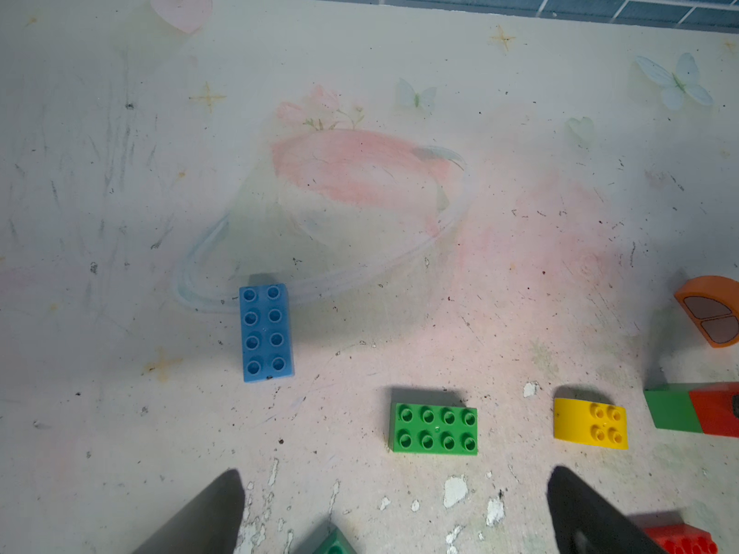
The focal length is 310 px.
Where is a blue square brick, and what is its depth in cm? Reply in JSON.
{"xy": [268, 360], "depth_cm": 21.5}
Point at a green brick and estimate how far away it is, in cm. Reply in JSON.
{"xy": [427, 430], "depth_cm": 22.5}
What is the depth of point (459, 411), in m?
0.23
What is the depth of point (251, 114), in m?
0.28
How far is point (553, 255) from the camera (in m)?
0.31
